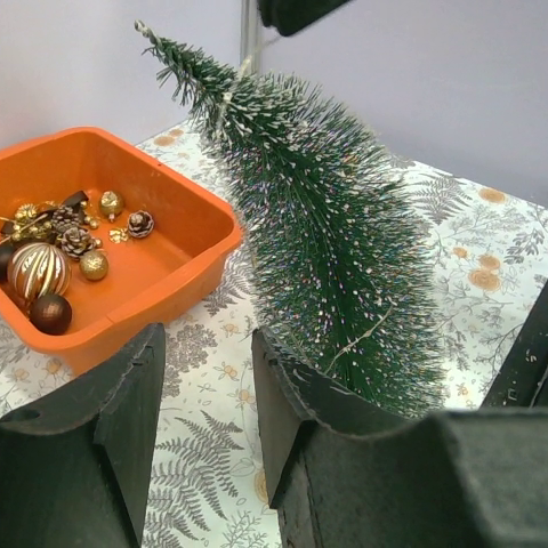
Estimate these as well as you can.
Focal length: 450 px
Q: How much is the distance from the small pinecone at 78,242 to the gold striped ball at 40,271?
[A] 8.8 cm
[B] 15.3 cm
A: A
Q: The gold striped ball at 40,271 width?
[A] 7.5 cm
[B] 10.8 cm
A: A
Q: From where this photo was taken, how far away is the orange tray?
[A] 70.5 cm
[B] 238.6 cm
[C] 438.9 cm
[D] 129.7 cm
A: A
